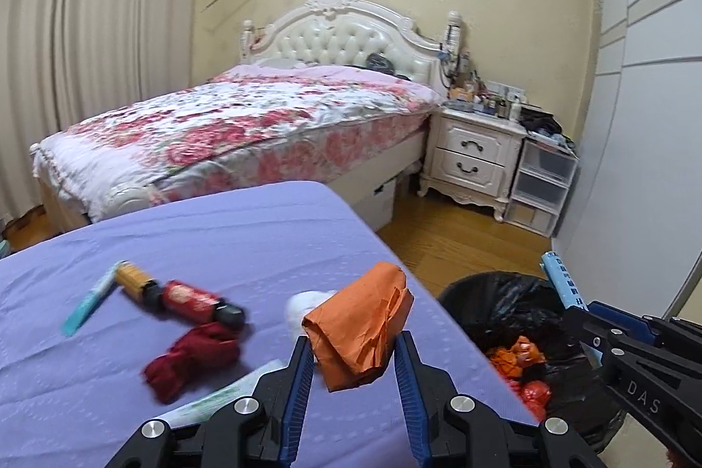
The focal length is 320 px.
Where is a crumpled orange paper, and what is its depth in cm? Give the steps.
Position in the image: (357, 325)
Endpoints: (338, 291), (388, 361)
Span in pixels = √((388 − 338)² + (361 − 291)²) = 86 px
Actual span ≈ 3.3 cm
Depth = focal length × actual span ÷ span in pixels = 320 × 3.3 ÷ 86 = 12.3 cm
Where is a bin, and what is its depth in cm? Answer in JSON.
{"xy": [505, 297], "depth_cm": 40.0}
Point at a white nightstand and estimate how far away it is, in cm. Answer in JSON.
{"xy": [473, 157], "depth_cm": 158.9}
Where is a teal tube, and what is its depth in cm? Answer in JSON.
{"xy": [90, 302], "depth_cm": 21.3}
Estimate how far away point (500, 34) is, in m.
1.449
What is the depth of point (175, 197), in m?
0.516
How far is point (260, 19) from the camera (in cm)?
210.1
